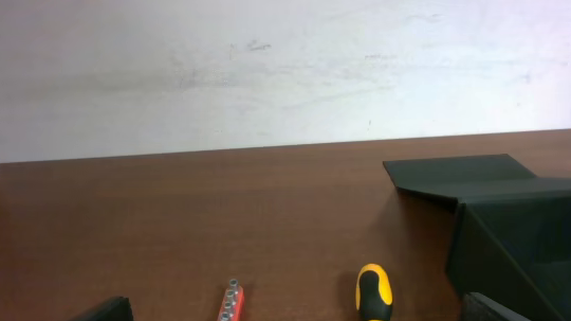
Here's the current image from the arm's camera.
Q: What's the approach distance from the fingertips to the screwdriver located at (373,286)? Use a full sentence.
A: Ignoring sideways offset, the screwdriver located at (373,286) is ahead of the fingertips along the approach axis by 153 mm.
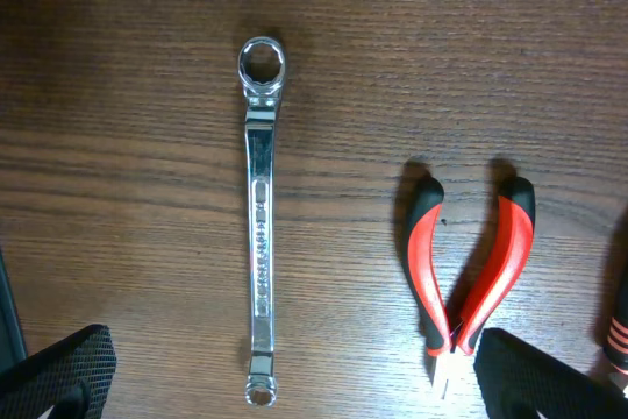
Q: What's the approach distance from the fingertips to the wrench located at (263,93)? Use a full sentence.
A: Ignoring sideways offset, the wrench located at (263,93) is ahead of the fingertips along the approach axis by 74 mm.
